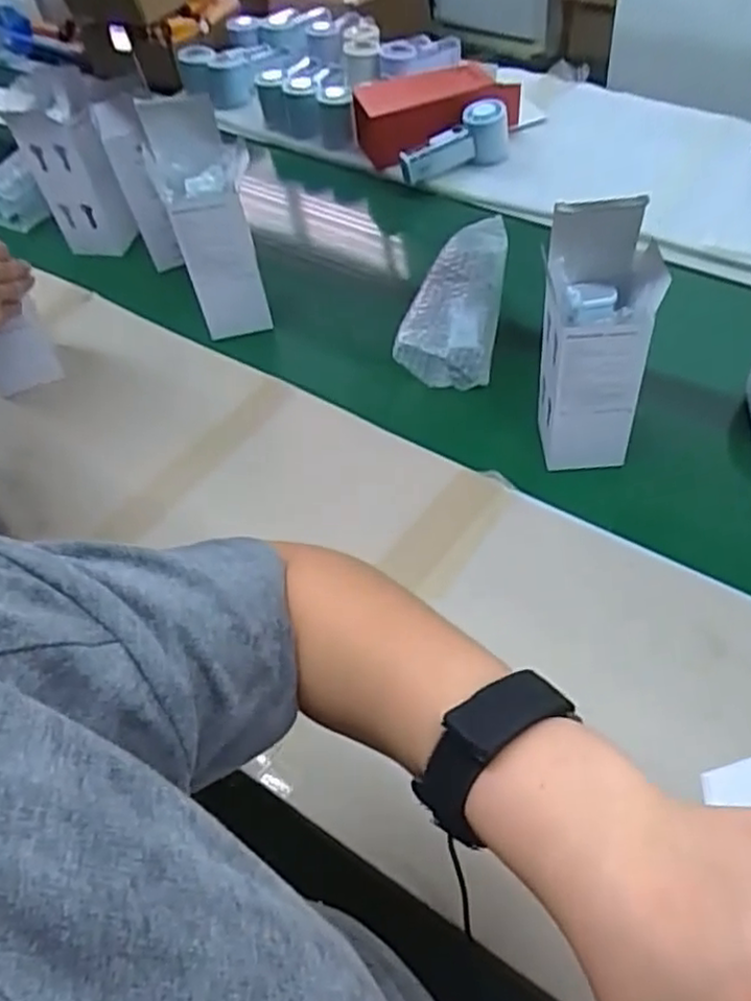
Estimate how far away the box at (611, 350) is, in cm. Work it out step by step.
Opposite edges: (612, 198), (595, 469)
Real size ≈ 23.0 cm
Size in pixels = √((612 - 595)² + (469 - 198)²) = 272 px
Focal length ≈ 740 px
Distance = focal length · real size / size in pixels = 740 · 23.0 / 272 = 62.6 cm
